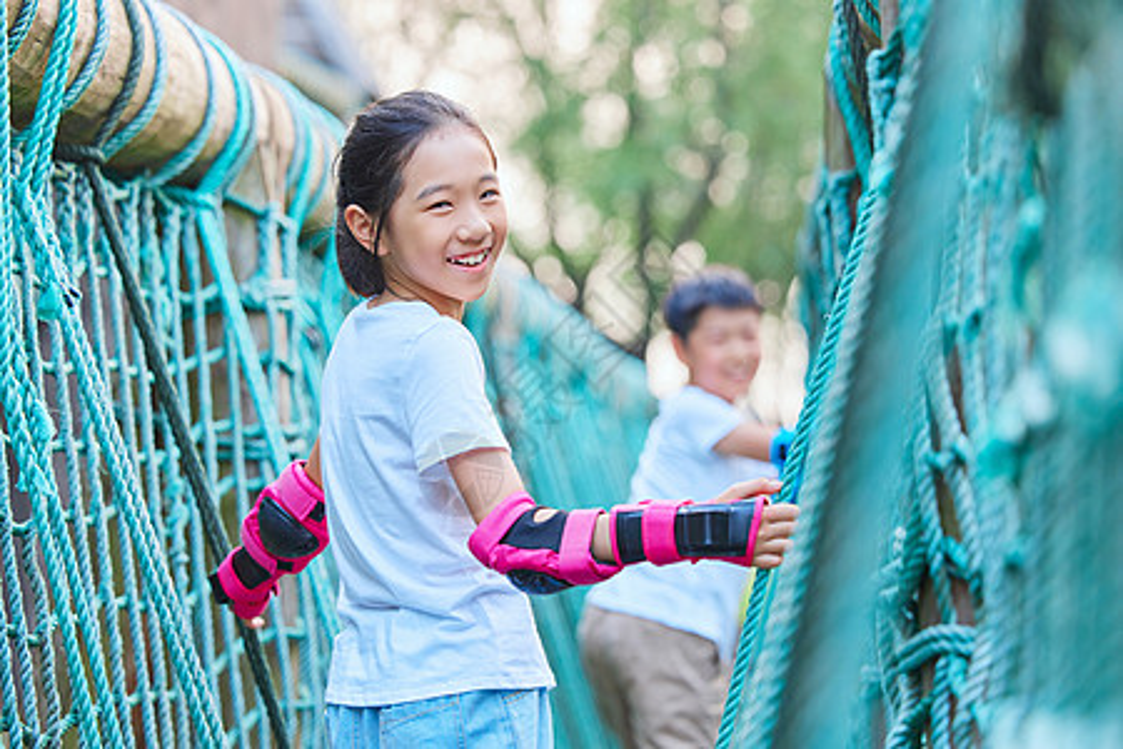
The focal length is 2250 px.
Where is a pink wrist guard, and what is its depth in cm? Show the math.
Location: (687, 530)
Opposite edges: (612, 535), (759, 528)
Apparent size = sqrt((759 - 612)^2 + (535 - 528)^2) = 147 px
True size: about 14.8 cm
Distance = focal length * true size / apparent size = 2250 * 14.8 / 147 = 226.5 cm
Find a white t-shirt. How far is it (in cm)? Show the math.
Location: (415, 518)
Opposite edges: (390, 303), (435, 692)
Apparent size = sqrt((435 - 390)^2 + (692 - 303)^2) = 392 px
True size: about 42.6 cm
Distance = focal length * true size / apparent size = 2250 * 42.6 / 392 = 244.5 cm
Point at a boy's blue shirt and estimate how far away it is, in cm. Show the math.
Location: (700, 483)
Opposite edges: (677, 627), (697, 388)
Apparent size = sqrt((697 - 677)^2 + (627 - 388)^2) = 240 px
True size: about 41.8 cm
Distance = focal length * true size / apparent size = 2250 * 41.8 / 240 = 391.9 cm
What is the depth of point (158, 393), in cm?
309.0
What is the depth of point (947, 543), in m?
2.08
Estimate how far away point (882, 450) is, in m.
1.63
